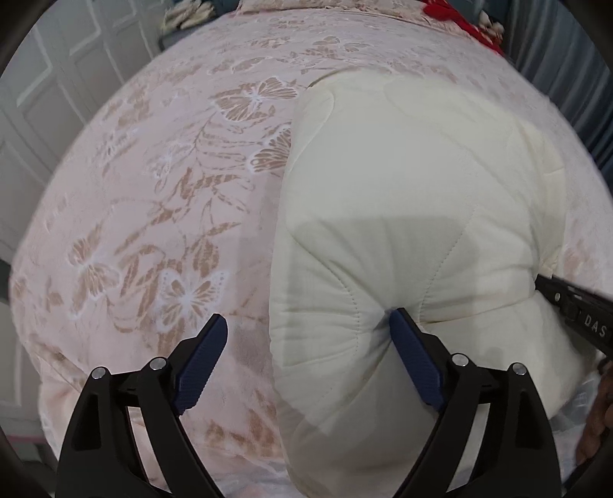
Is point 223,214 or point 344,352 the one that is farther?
point 223,214

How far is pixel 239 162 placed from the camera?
0.24m

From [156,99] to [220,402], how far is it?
1.739 ft

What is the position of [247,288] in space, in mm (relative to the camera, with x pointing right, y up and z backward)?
(-46, -31, -178)

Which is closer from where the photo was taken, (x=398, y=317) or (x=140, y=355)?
(x=398, y=317)

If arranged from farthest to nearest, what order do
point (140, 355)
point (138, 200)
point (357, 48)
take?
point (357, 48)
point (138, 200)
point (140, 355)

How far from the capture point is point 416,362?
8.2cm

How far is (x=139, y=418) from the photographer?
0.13 metres

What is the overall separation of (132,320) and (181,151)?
21.3cm

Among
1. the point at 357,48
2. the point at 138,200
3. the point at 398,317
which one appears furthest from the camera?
the point at 357,48

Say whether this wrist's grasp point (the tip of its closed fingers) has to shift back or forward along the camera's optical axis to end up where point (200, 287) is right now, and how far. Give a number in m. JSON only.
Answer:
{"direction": "forward", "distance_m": 0.048}

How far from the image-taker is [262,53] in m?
0.40

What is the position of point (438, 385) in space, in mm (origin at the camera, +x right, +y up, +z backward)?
(45, -46, -61)

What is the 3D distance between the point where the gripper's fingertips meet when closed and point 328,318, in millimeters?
21

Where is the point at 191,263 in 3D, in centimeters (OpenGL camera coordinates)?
(-10.0, -1.3, -18.8)

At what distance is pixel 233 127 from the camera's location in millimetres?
271

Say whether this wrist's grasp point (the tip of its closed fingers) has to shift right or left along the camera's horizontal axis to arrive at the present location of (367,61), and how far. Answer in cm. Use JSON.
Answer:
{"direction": "right", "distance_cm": 12.9}

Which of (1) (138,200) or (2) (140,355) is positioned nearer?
(2) (140,355)

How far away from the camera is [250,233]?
20.0cm

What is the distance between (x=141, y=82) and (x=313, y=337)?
74.4 centimetres

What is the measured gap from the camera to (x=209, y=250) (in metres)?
0.19

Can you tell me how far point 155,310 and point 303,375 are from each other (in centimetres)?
14.1

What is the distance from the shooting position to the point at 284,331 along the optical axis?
11.3cm

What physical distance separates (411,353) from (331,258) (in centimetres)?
5.7

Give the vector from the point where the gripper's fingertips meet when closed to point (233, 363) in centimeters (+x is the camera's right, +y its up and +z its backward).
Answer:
(-5.4, -5.0, -2.4)

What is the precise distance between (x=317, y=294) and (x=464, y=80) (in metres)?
0.63

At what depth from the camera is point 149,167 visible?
0.813ft
